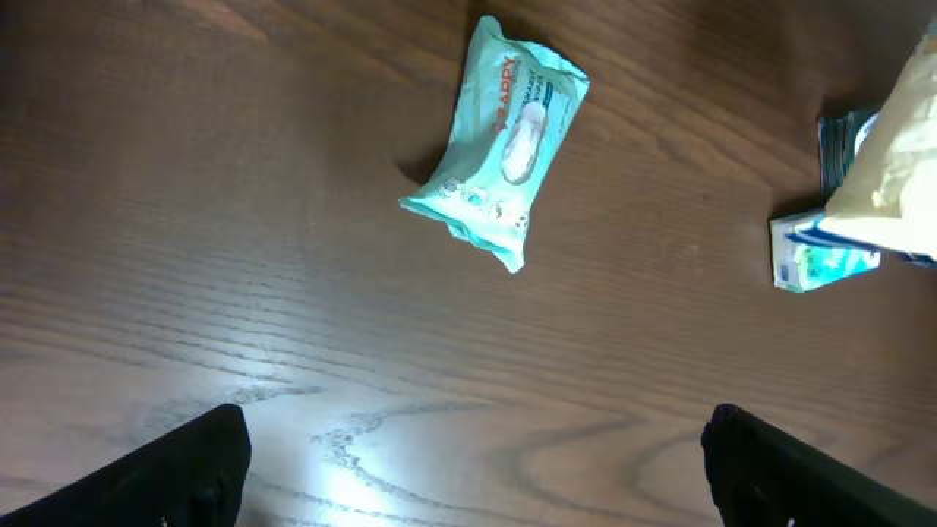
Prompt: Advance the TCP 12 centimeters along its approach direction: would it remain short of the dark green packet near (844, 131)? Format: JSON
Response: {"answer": true}

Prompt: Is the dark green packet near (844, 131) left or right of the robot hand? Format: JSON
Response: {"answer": "right"}

